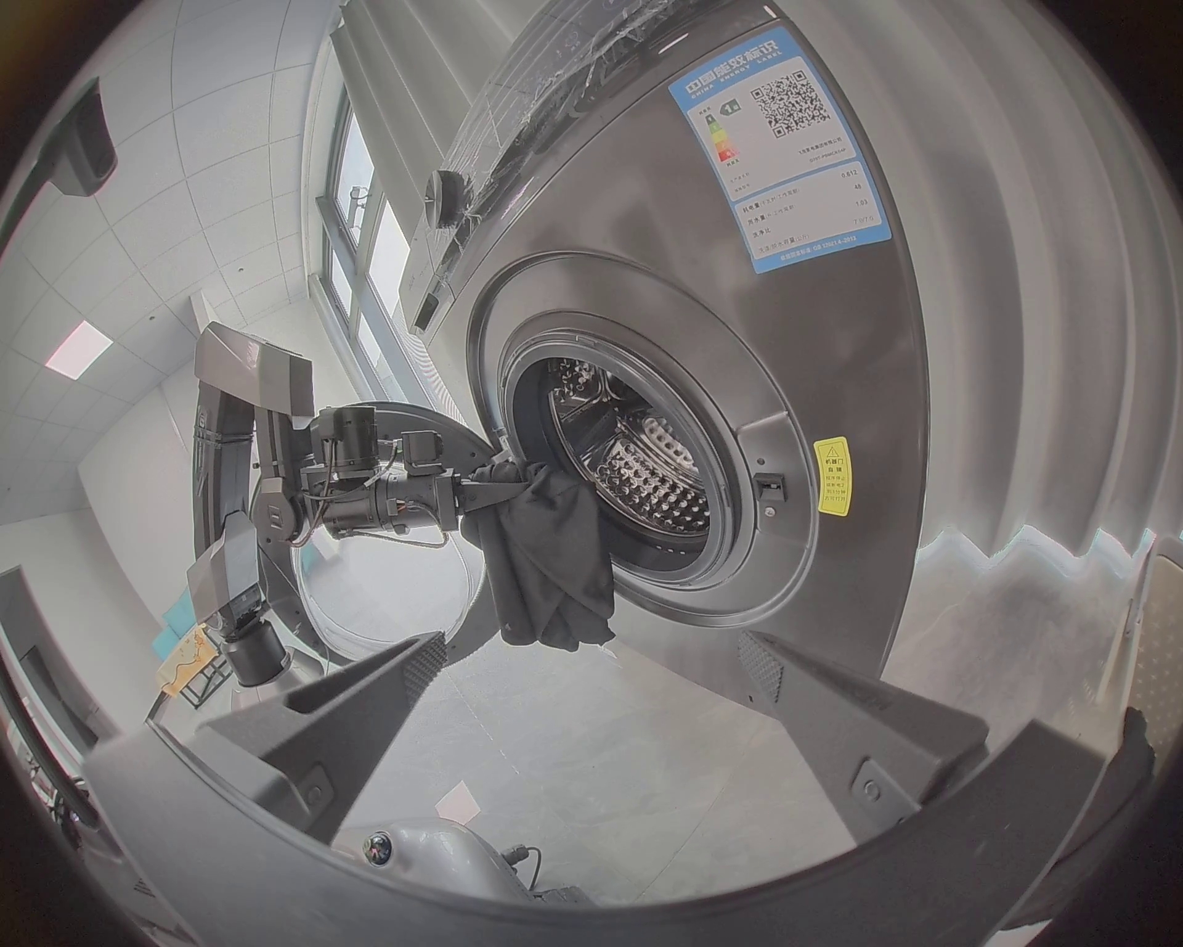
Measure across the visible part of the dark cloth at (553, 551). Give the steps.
Physical size ≈ 12.9 cm
Opposite edges: (486, 567), (602, 541)
Apparent size = √((602 - 486)² + (567 - 541)²) = 119 px
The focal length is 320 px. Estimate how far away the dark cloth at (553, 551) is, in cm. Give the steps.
Distance = focal length × physical size / apparent size = 320 × 12.9 / 119 = 34.7 cm
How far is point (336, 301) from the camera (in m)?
2.68
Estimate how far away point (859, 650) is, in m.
0.21
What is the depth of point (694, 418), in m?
0.22
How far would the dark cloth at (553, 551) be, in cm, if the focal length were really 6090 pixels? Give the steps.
Distance = focal length × physical size / apparent size = 6090 × 12.9 / 119 = 660.2 cm
